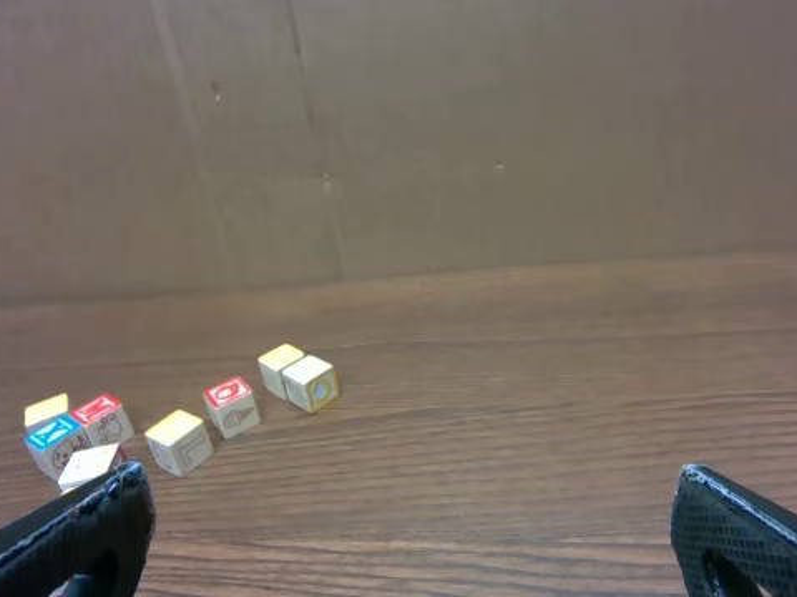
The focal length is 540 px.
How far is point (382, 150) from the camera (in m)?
0.576
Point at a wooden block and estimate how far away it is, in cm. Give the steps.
Pixel: (178, 440)
Opposite edges: (164, 420), (197, 466)
Apparent size = √((197 − 164)² + (466 − 420)²) = 57 px
Physical size ≈ 4.0 cm
Depth = focal length × physical size ÷ apparent size = 540 × 4.0 ÷ 57 = 37.9 cm
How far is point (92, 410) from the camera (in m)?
0.410
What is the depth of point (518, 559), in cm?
28.3
